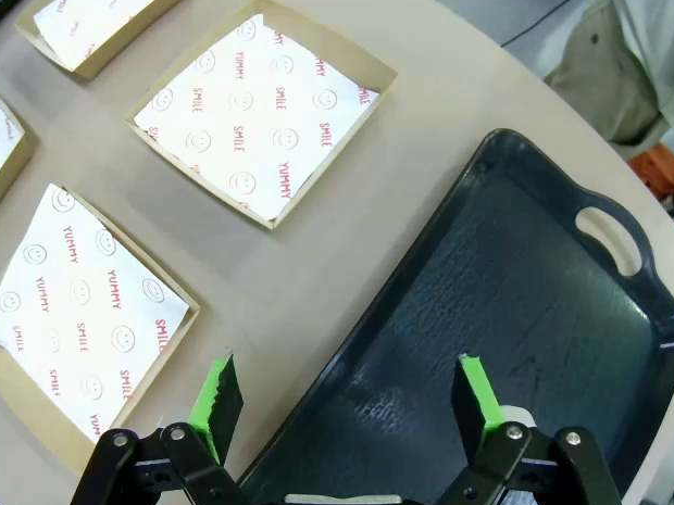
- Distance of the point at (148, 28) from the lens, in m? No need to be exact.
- 0.27 m or so.
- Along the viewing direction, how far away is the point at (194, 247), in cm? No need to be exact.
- Looks like 25 cm.
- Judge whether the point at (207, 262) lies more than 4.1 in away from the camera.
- Yes
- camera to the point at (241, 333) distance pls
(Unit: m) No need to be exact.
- Depth: 0.24 m.
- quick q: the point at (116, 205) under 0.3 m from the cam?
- Yes
